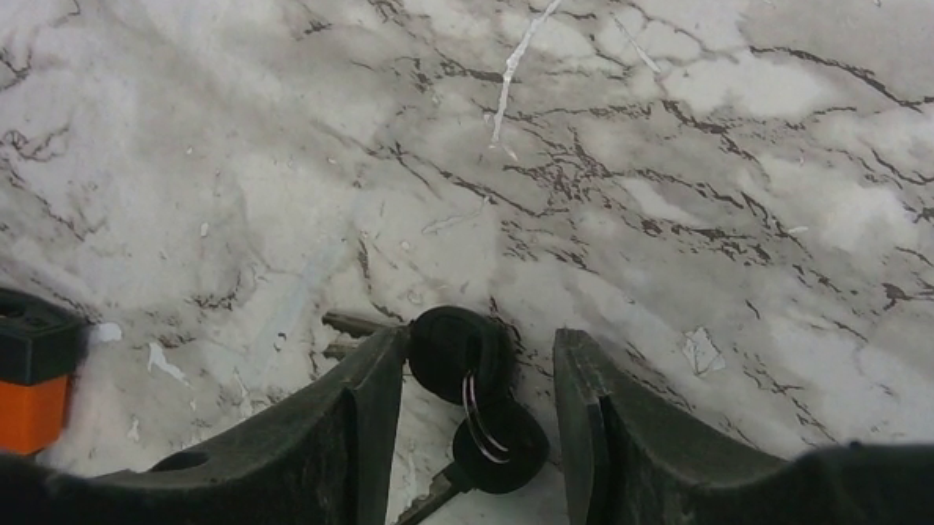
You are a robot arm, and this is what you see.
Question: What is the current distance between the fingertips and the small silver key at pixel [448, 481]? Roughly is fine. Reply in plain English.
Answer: Right now, the small silver key at pixel [448, 481] is 44 millimetres from the gripper tips.

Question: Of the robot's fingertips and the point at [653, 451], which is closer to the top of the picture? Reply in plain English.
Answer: The robot's fingertips are nearer the top of the picture than the point at [653, 451].

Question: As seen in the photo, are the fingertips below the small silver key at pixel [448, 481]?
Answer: No.

